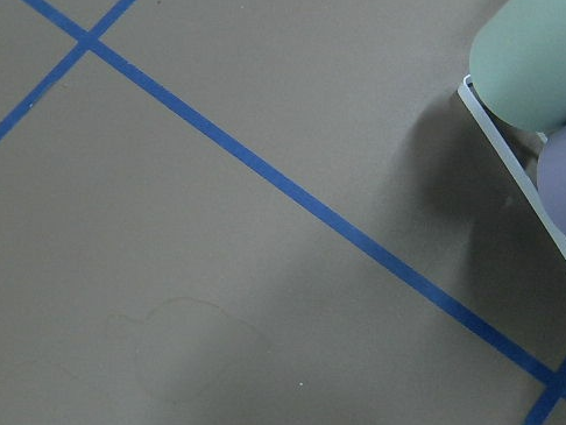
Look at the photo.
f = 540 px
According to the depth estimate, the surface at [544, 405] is 33 cm from the camera.
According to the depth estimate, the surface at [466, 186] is 36 cm from the camera.
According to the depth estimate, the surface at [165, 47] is 40 cm from the camera.
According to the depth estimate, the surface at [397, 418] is 33 cm from the camera.
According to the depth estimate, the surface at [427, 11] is 40 cm from the camera.
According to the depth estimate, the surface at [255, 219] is 36 cm from the camera.
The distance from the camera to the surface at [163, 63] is 39 cm.
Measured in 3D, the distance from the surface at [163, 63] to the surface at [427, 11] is 20 cm.
